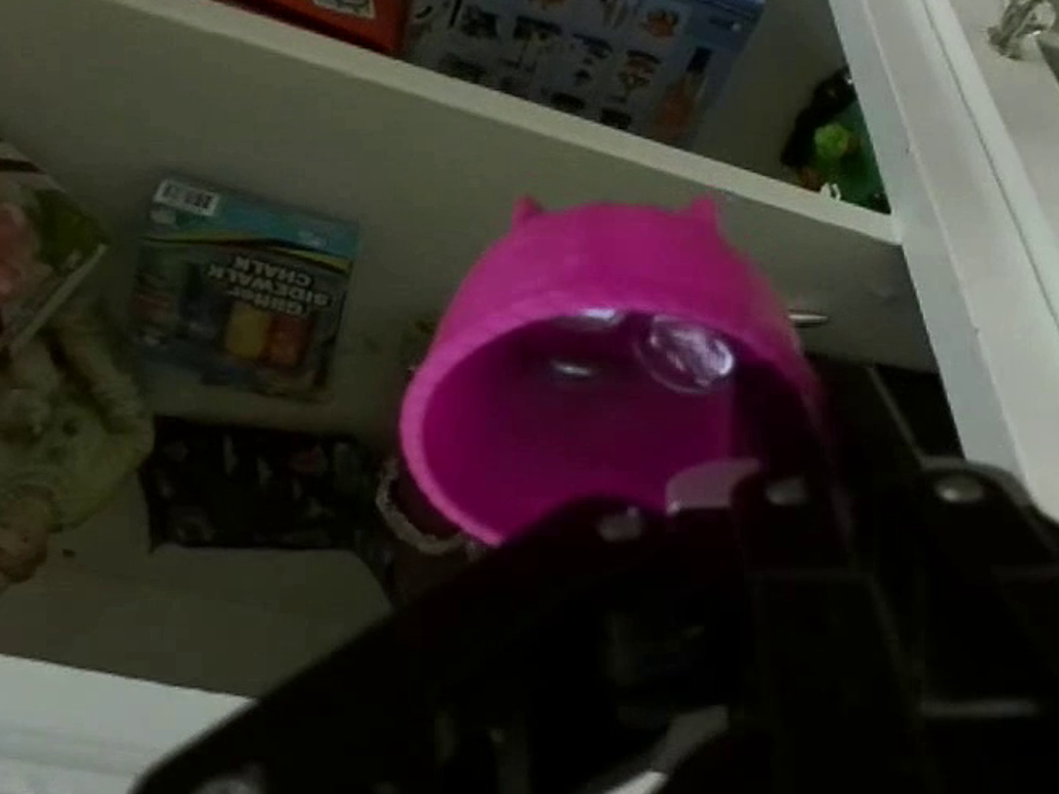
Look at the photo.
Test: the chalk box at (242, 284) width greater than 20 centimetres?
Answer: no
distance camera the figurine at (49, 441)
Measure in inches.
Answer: Its depth is about 21.9 inches.
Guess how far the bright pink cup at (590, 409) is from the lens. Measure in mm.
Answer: 194 millimetres.
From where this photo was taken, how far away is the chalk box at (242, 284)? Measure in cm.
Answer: The chalk box at (242, 284) sits about 53.1 centimetres away.
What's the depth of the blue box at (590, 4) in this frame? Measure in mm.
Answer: Depth: 726 millimetres.
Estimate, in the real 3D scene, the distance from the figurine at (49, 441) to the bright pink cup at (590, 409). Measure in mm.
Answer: I get 447 millimetres.
